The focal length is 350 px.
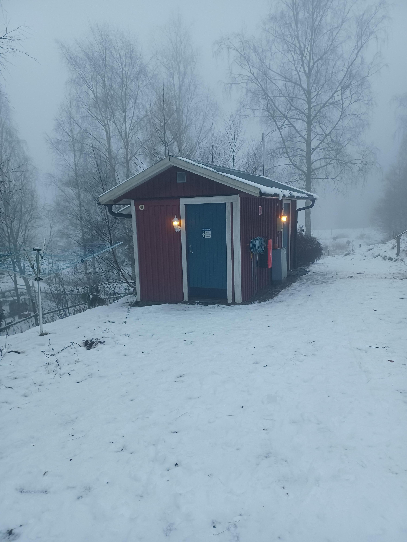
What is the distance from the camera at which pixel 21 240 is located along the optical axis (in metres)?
19.3

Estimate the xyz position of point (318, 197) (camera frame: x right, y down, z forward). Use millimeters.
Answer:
(4268, -2757, 12961)

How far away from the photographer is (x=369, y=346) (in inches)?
201

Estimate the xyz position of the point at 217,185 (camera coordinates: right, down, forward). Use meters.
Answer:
(0.30, -1.85, 7.53)

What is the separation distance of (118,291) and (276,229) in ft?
25.6

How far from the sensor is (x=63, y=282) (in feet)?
48.3

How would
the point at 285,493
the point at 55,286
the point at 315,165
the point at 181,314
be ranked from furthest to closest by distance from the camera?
the point at 315,165 → the point at 55,286 → the point at 181,314 → the point at 285,493

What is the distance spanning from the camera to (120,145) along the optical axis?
58.5ft

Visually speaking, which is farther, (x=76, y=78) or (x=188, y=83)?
(x=188, y=83)

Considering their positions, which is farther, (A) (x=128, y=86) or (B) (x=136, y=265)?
(A) (x=128, y=86)

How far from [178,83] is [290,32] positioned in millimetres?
6492

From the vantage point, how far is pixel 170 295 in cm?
835

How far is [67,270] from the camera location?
15891 millimetres

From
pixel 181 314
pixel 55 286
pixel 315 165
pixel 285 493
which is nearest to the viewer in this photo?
pixel 285 493

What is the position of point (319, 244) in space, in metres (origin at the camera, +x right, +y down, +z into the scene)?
(4.83, -1.09, 14.42)

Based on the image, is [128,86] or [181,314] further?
[128,86]

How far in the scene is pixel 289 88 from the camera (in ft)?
56.7

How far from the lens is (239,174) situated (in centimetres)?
938

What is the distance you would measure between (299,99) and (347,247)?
15.7 m

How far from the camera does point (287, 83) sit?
1730 cm

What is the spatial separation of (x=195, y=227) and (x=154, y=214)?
107 cm

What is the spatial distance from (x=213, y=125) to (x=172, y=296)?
49.5 feet

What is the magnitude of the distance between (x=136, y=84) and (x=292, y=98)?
776 centimetres
